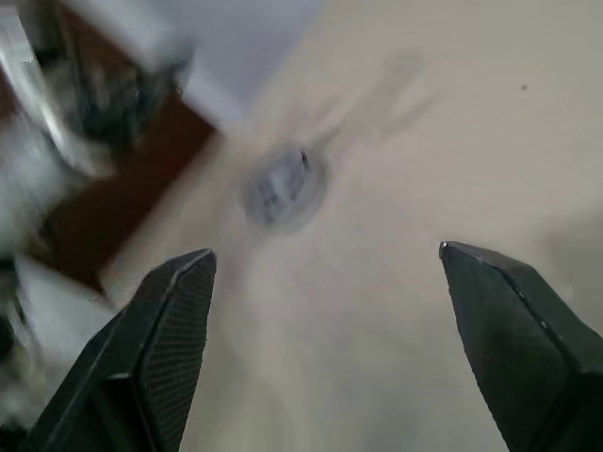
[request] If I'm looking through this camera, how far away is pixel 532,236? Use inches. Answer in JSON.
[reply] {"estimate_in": 6}
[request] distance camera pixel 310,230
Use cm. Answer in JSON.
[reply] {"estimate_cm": 28}
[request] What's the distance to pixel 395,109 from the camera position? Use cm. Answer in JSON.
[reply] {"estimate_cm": 30}
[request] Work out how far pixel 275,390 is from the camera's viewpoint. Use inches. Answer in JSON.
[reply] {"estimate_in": 8}
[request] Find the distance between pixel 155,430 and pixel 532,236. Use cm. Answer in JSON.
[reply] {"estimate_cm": 16}
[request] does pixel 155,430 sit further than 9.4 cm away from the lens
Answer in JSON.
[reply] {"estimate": false}
